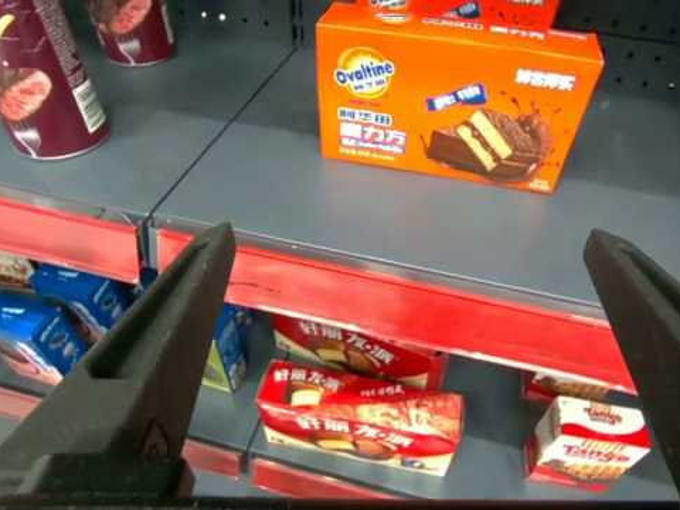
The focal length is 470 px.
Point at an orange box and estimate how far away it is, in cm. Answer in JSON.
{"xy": [456, 94], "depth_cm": 31.1}
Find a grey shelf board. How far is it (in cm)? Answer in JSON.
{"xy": [658, 186], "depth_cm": 36.6}
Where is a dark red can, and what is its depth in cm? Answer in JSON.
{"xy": [132, 21], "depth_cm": 41.8}
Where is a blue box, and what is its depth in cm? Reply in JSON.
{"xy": [24, 326], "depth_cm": 55.1}
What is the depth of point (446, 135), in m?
0.333
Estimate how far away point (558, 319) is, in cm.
26.9
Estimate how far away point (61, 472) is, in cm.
6.0
